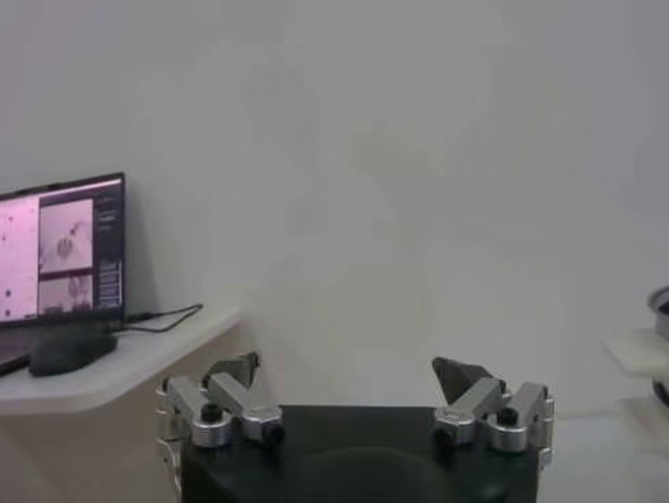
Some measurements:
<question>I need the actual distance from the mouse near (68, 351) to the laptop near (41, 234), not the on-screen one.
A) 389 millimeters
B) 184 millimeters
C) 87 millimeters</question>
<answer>A)</answer>
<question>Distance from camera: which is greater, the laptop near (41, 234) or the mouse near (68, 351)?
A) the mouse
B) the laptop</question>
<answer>B)</answer>
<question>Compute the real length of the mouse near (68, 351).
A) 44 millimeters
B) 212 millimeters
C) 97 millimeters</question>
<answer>C)</answer>
